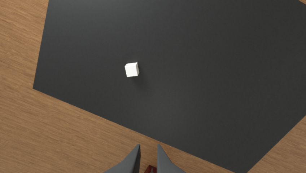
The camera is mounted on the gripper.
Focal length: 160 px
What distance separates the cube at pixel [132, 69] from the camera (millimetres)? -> 426 millimetres
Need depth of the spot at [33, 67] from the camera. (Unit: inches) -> 51.2 inches
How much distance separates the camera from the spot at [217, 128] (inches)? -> 20.3 inches
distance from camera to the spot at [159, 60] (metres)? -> 0.441 metres
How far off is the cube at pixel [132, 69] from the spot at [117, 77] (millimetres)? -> 64 millimetres
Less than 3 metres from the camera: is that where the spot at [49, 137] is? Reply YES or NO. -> YES
